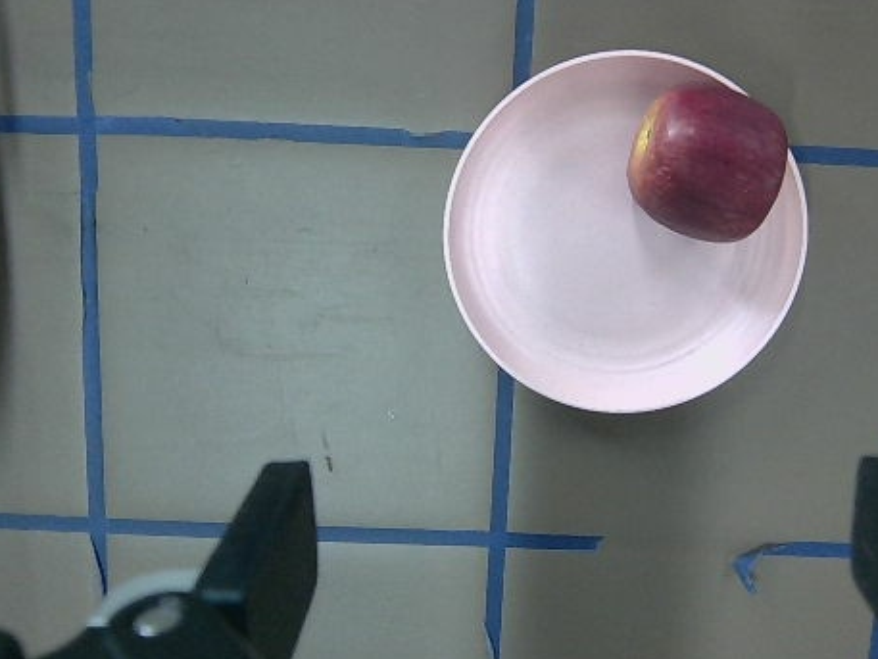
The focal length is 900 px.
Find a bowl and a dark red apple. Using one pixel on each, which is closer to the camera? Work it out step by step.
Bowl: at (609, 312), depth ≈ 51.3 cm
Dark red apple: at (707, 158), depth ≈ 42.7 cm
Comparison: 42.7 < 51.3
Answer: dark red apple
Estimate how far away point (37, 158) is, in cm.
49.7
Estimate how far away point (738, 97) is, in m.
0.444
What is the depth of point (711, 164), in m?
0.427
